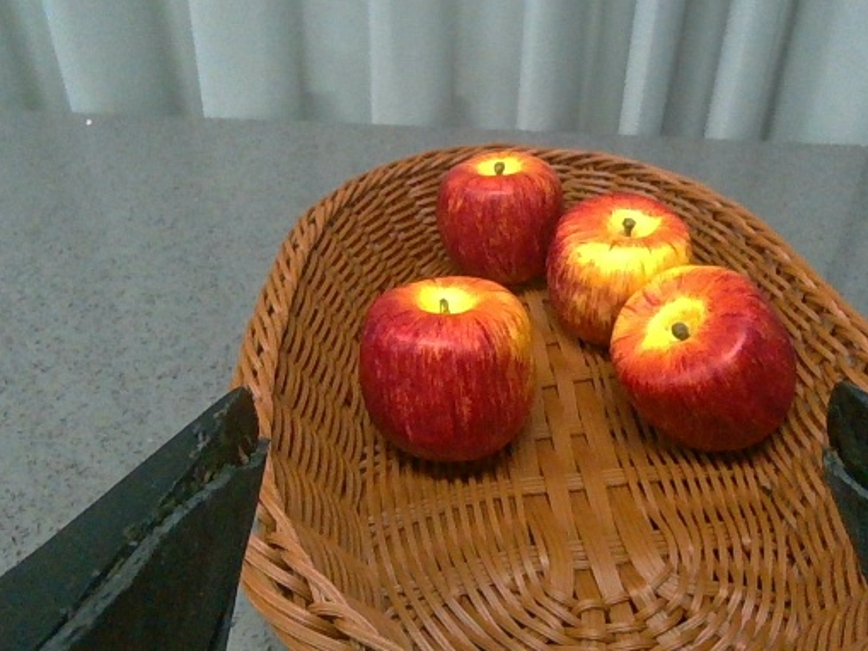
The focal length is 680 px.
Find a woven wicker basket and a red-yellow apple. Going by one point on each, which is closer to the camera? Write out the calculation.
Woven wicker basket: pixel (602, 535), depth ≈ 24.6 cm
Red-yellow apple: pixel (614, 241), depth ≈ 31.1 cm
Comparison: 24.6 < 31.1
Closer: woven wicker basket
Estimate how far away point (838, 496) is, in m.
0.093
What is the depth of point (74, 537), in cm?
6.8
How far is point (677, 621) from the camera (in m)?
0.218
